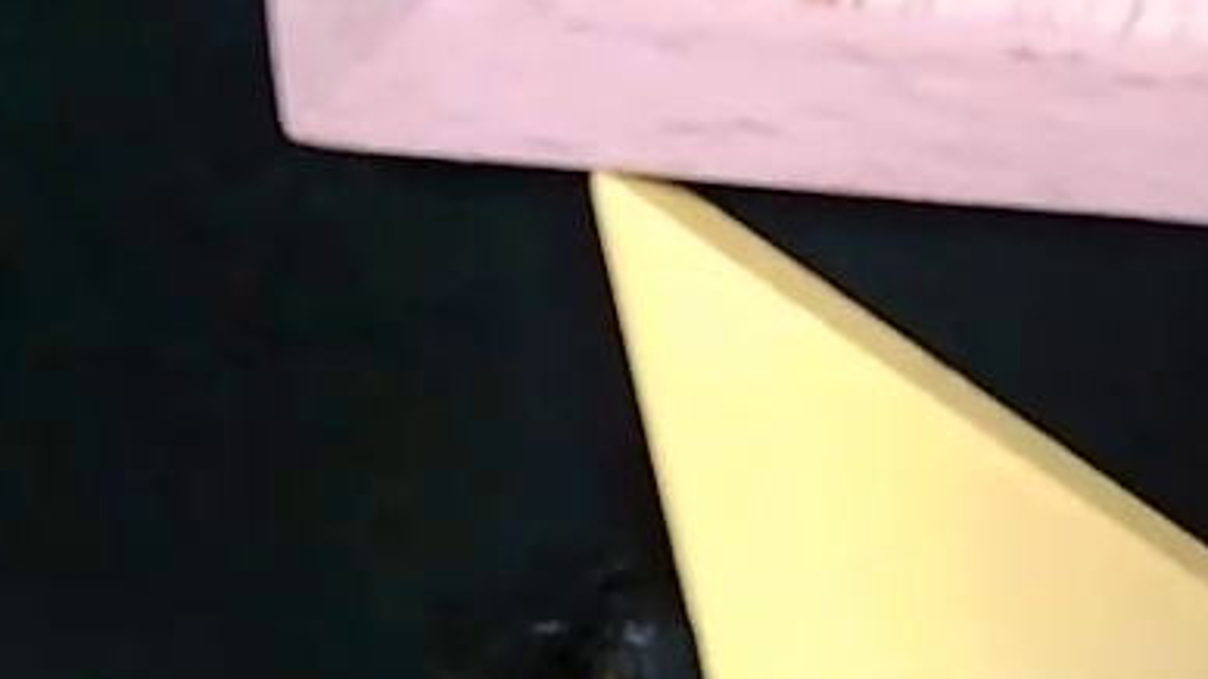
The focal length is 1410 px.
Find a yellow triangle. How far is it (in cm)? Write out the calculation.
Pixel: (985, 671)
Opposite edges: (699, 646), (1184, 533)
Size in pixels = √((1184 − 699)² + (646 − 533)²) = 498 px
Physical size ≈ 4.0 cm
Depth = focal length × physical size / size in pixels = 1410 × 4.0 / 498 = 11.3 cm
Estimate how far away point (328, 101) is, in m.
0.10
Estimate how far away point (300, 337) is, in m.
0.11
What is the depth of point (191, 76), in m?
0.10
